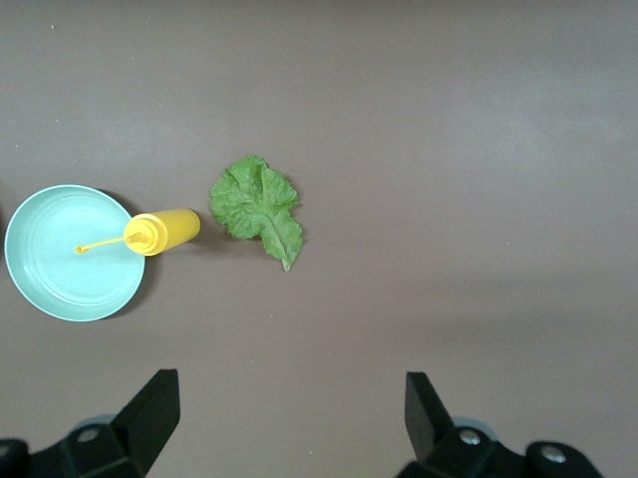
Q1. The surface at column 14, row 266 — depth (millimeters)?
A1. Around 549 millimetres

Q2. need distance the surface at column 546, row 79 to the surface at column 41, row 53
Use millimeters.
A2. Around 709 millimetres

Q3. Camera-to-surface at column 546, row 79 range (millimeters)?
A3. Around 539 millimetres

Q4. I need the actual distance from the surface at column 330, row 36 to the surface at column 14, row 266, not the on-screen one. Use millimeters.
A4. Around 556 millimetres

